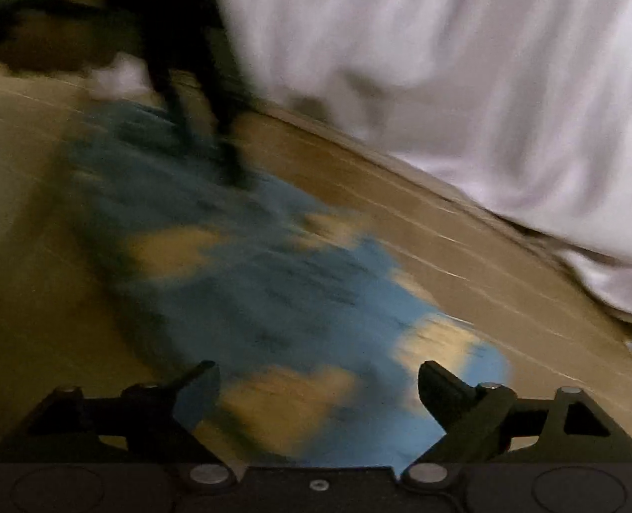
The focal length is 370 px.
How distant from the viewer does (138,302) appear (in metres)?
0.188

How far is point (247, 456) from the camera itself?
0.481 feet

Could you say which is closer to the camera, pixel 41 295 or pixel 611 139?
pixel 41 295

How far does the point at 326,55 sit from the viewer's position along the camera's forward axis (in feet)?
1.440

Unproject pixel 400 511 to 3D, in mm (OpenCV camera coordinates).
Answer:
(12, 37, 44)

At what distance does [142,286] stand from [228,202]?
0.337 feet

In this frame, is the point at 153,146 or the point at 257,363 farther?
the point at 153,146

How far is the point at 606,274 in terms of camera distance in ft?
1.367

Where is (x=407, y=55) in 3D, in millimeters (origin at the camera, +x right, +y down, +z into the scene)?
(105, -237, 382)

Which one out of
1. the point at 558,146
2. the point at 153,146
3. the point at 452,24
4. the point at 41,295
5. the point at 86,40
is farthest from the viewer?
the point at 558,146

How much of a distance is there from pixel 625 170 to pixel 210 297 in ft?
1.660

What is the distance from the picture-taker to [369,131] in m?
0.485

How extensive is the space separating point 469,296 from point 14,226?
1.236 feet

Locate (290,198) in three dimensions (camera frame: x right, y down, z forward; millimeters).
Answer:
(-21, -49, 306)

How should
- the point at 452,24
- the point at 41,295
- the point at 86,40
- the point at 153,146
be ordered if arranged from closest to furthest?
1. the point at 86,40
2. the point at 41,295
3. the point at 153,146
4. the point at 452,24

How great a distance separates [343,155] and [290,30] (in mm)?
203

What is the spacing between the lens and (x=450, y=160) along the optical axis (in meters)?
0.488

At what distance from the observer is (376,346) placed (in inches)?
8.57

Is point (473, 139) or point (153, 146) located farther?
point (473, 139)

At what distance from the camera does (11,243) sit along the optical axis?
0.177 meters

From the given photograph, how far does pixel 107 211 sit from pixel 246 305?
119mm

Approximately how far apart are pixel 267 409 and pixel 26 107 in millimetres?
398

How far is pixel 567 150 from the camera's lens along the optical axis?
0.394m
